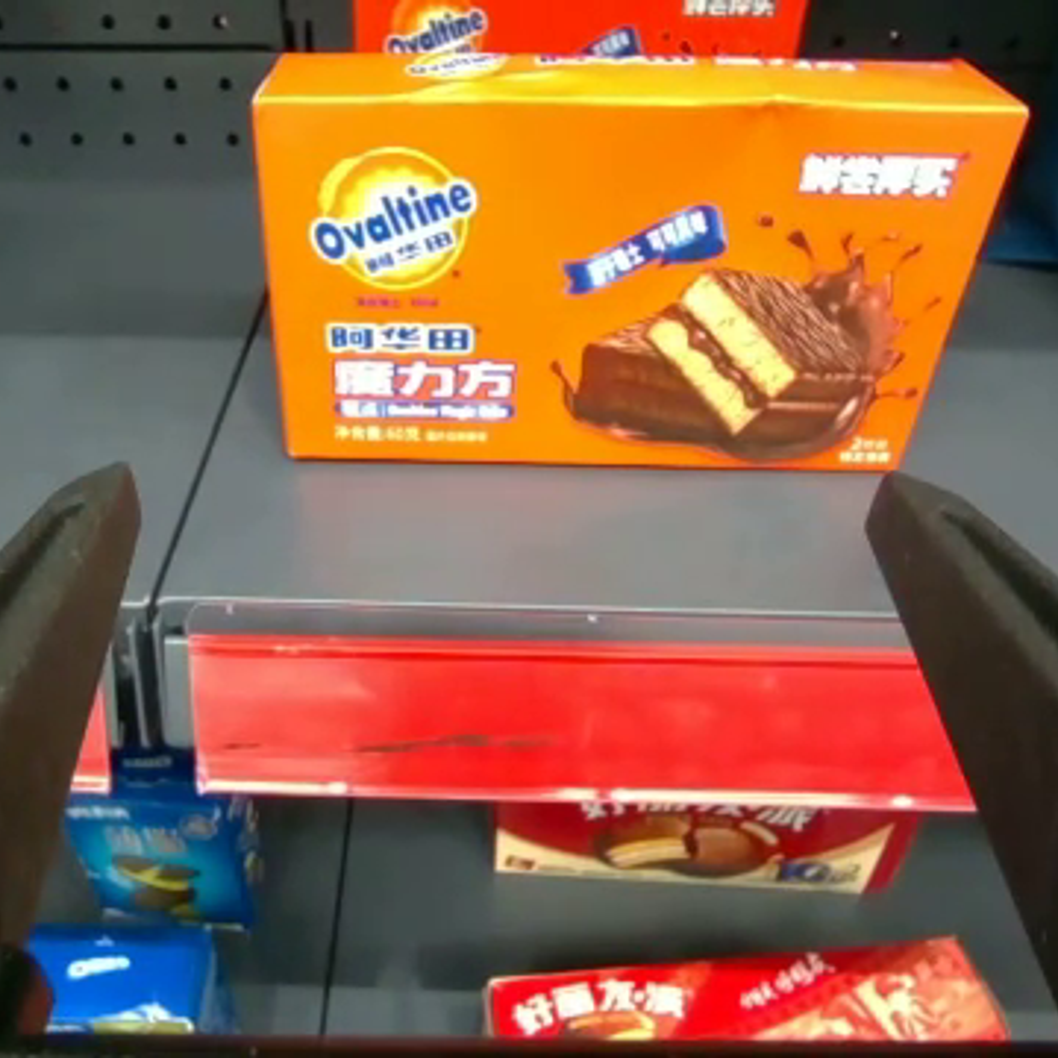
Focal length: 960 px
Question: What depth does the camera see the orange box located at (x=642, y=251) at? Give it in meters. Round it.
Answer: Around 0.24 m

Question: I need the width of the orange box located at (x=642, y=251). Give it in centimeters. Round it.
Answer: Around 10 cm

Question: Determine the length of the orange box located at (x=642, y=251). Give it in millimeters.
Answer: Around 176 mm

